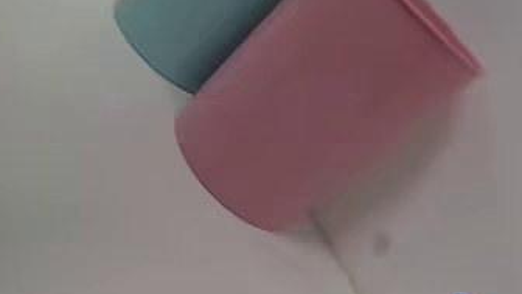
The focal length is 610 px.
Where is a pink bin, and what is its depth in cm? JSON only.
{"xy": [344, 69], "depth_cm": 45.6}
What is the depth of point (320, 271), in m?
0.565
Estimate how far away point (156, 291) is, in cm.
39.1
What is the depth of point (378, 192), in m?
0.594
